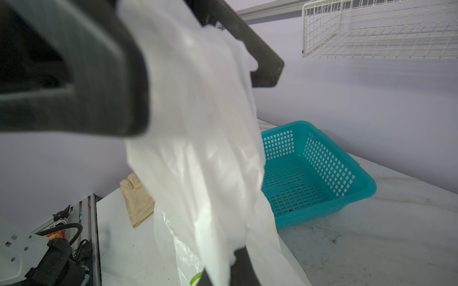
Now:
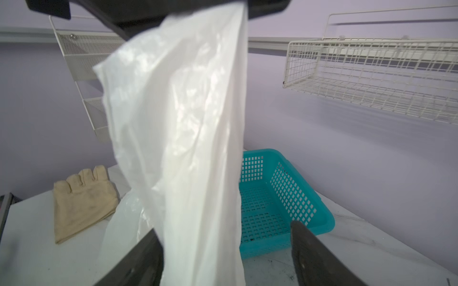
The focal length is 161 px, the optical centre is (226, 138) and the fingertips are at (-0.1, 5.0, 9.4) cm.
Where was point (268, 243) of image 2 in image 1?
[307, 212]
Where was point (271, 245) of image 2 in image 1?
[310, 214]
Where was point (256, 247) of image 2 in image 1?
[295, 216]
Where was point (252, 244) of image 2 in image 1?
[290, 215]
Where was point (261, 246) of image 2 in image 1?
[300, 215]
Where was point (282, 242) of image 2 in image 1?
[321, 210]
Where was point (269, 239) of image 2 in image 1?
[308, 209]
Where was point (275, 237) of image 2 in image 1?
[314, 206]
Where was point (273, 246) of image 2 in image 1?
[312, 214]
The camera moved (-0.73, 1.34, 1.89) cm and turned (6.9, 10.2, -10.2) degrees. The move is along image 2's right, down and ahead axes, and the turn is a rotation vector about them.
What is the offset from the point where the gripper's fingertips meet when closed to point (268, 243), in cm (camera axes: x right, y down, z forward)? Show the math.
In image 1: (307, 212)
Lens distortion: small
Corrected for the turn = (307, 212) rotated by (-6.9, -10.2, 10.2) degrees = (262, 242)
Shift in x = 262 - 268 = -6 px, too small to triangulate
Estimated depth ~ 27.7 cm
Right of the camera ~ 7.3 cm
Down from the camera ~ 17.0 cm
Offset = (right, down, depth) - fingertips = (7.3, 17.0, 27.7) - (-0.1, 5.0, 9.4) = (7.4, 12.0, 18.3) cm
Between the fingers? no
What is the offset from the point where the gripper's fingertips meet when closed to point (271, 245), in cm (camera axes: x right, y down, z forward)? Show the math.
In image 1: (310, 214)
Lens distortion: small
Corrected for the turn = (310, 214) rotated by (-6.9, -10.2, 10.2) degrees = (265, 245)
Shift in x = 265 - 271 = -6 px, too small to triangulate
Estimated depth ~ 27.5 cm
Right of the camera ~ 7.7 cm
Down from the camera ~ 17.3 cm
Offset = (right, down, depth) - fingertips = (7.7, 17.3, 27.5) - (-0.1, 5.0, 9.4) = (7.8, 12.3, 18.1) cm
Between the fingers? no
